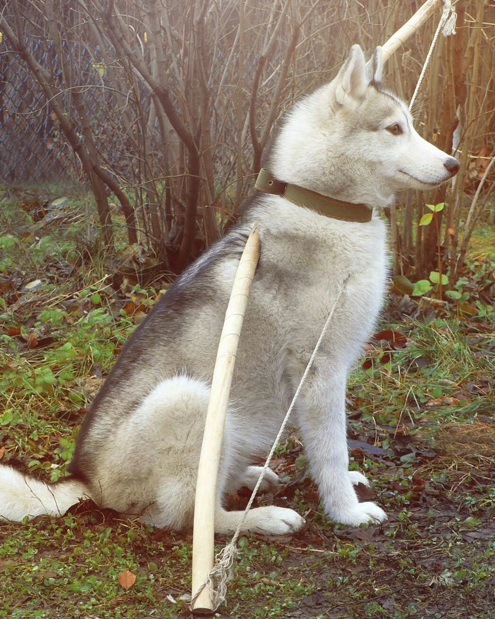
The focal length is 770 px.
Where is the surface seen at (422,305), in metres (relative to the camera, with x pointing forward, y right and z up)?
(5.25, 1.19, 0.03)

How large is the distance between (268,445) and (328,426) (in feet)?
1.12

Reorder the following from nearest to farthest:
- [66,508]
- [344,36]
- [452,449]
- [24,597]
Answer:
[24,597] → [66,508] → [452,449] → [344,36]

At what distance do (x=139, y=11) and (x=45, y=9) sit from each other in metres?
0.81

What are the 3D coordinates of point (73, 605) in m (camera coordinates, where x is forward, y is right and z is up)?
(2.45, -0.55, -0.94)

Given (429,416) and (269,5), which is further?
(269,5)

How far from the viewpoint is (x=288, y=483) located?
11.4 ft

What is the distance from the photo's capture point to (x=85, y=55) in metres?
7.39

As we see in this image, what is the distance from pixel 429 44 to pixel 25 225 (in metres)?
3.73

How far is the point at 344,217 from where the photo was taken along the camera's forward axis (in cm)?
317

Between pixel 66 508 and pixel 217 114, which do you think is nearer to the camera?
pixel 66 508

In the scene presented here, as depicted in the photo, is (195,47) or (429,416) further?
(195,47)

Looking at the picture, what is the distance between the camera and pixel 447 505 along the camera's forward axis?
10.6 feet

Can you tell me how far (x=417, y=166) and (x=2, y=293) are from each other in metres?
3.69

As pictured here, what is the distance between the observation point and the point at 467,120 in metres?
5.24

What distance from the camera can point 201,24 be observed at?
4.81 m

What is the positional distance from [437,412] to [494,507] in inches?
35.6

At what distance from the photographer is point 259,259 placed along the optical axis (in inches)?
122

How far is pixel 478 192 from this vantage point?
536 centimetres

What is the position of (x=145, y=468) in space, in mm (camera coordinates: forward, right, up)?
(2813, -373, -581)

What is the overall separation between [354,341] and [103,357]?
1.97m

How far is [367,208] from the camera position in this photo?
3247mm

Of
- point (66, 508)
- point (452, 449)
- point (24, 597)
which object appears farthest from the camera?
point (452, 449)
